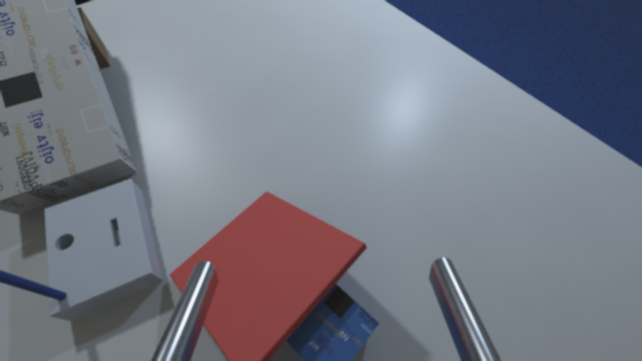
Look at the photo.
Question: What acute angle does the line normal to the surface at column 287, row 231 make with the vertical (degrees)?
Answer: 28

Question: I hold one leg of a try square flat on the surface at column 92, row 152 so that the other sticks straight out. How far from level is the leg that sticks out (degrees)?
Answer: 74

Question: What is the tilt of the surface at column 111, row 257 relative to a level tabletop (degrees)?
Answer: 0

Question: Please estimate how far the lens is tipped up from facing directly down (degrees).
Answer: 32

